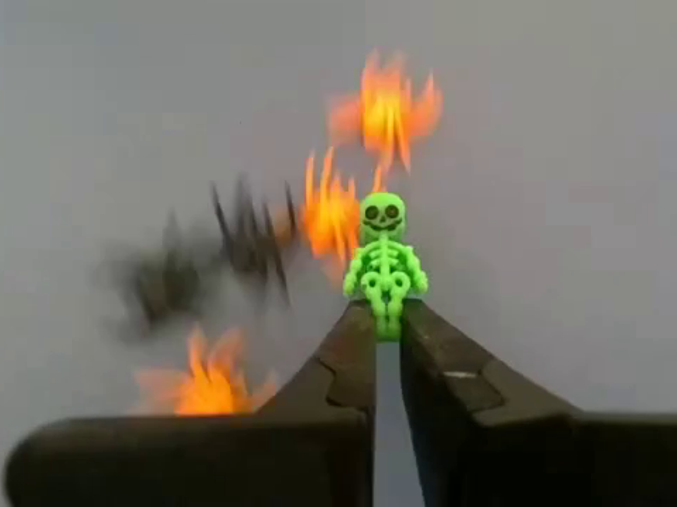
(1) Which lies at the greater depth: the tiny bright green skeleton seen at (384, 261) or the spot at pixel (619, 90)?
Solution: The spot at pixel (619, 90)
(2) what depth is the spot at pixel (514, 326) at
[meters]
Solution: 0.121 m
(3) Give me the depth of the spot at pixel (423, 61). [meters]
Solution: 0.149 m
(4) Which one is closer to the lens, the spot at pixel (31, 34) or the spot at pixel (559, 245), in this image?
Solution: The spot at pixel (559, 245)
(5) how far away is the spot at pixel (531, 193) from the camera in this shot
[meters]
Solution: 0.134 m
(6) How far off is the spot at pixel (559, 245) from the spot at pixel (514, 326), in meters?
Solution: 0.027 m
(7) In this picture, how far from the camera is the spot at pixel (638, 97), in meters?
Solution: 0.144 m
